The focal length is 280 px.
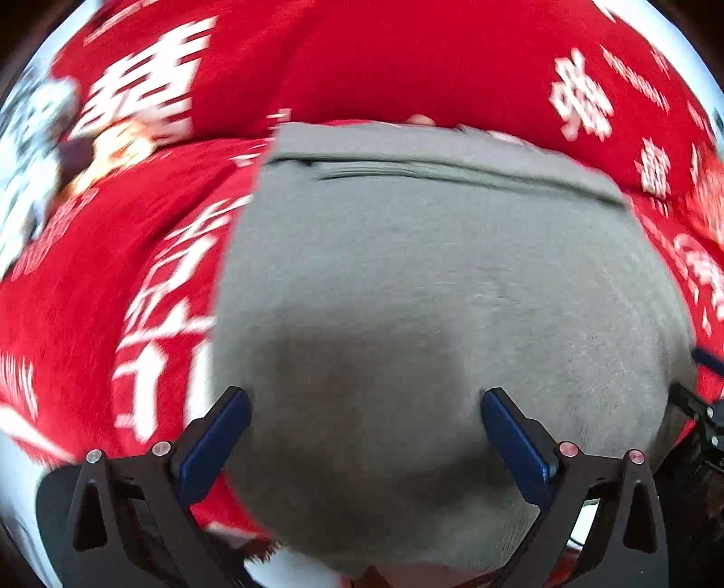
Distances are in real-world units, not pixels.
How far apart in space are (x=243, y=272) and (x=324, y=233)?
50mm

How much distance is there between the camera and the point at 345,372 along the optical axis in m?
0.109

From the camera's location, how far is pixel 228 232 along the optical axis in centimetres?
17.2

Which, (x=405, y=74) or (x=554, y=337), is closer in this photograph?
(x=554, y=337)

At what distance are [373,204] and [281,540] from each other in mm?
186

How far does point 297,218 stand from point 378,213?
49 millimetres

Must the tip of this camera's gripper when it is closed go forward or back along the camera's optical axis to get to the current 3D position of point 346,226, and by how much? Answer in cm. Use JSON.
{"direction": "forward", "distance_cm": 2.6}

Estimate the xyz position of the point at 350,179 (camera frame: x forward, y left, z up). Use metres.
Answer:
(0.191, 0.011, 0.095)

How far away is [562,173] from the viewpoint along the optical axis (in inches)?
8.41

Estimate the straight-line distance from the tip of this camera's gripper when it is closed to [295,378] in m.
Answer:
0.036

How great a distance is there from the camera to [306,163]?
204 millimetres

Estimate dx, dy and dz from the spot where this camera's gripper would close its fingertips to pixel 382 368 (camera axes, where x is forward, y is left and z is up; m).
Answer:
(-0.020, -0.008, 0.011)

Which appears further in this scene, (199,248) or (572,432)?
(199,248)

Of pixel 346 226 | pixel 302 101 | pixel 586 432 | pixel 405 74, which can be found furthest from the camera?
pixel 302 101

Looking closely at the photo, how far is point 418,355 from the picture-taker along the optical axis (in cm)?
11.3

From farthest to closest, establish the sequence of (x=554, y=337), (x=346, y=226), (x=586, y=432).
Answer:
(x=346, y=226) → (x=554, y=337) → (x=586, y=432)

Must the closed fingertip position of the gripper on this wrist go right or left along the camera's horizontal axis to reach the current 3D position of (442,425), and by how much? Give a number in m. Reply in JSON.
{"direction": "right", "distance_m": 0.030}

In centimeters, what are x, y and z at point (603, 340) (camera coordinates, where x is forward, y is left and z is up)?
(11.3, -13.4, -1.8)

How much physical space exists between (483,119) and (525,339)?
1.526ft

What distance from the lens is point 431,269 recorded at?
0.453 ft

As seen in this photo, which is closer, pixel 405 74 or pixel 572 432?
pixel 572 432

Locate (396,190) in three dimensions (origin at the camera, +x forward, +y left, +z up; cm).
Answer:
(18.2, -2.2, 8.2)

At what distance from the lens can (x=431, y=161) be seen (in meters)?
0.199

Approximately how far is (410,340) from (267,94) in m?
0.485

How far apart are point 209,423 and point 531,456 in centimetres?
10.1

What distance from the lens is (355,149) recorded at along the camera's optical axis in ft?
0.688

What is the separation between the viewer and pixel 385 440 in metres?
0.096
